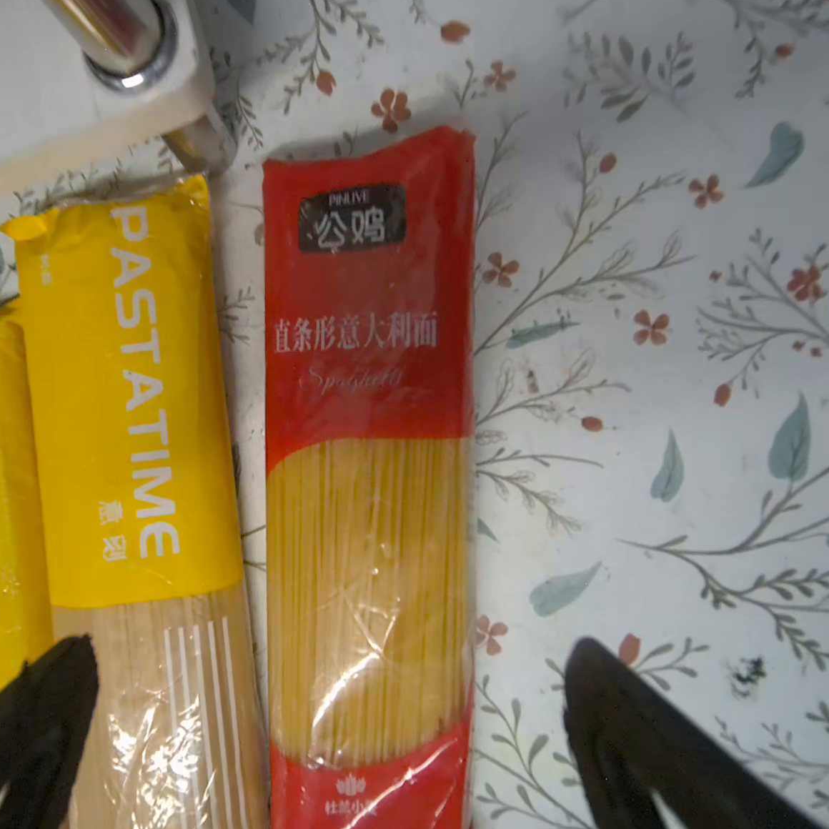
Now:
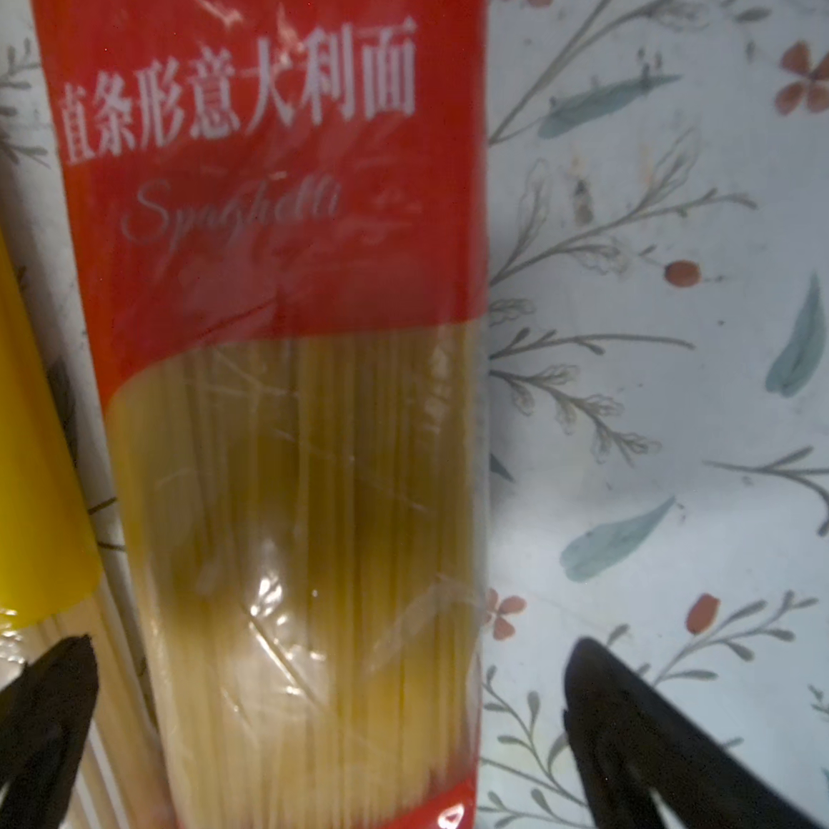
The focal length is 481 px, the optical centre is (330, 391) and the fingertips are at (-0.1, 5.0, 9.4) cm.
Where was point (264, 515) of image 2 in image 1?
[353, 530]
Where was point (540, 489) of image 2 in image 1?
[514, 549]
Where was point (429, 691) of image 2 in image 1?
[439, 655]
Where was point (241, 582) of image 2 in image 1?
[336, 570]
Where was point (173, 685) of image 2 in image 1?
[288, 634]
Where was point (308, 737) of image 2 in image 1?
[365, 679]
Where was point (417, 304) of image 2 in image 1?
[437, 428]
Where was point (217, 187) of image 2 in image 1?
[346, 369]
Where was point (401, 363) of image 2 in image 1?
[428, 455]
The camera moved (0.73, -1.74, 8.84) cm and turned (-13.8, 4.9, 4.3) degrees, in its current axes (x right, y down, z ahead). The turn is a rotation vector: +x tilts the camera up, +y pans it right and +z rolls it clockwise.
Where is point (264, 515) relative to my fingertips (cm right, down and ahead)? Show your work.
Match in image 1: (353, 530)
Lens distortion: small, but non-square pixels can throw off triangulation
Depth ≈ 8.7 cm
Right of the camera = (x - centre x) * depth / focal length = (264 - 330) * 8.7 / 481 = -1.2 cm
Down from the camera = (y - centre y) * depth / focal length = (515 - 391) * 8.7 / 481 = 2.2 cm
Offset = (right, down, depth) - fingertips = (-1.2, 2.2, 8.7) - (-0.1, 5.0, 9.4) = (-1.1, -2.8, -0.7) cm
Between the fingers? no
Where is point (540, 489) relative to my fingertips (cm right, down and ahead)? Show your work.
Match in image 1: (514, 549)
Lens distortion: small, but non-square pixels can throw off triangulation
Depth ≈ 12.1 cm
Right of the camera ≈ 5.3 cm
Down from the camera ≈ 2.3 cm
Offset = (right, down, depth) - fingertips = (5.3, 2.3, 12.1) - (-0.1, 5.0, 9.4) = (5.4, -2.7, 2.7) cm
Between the fingers? no
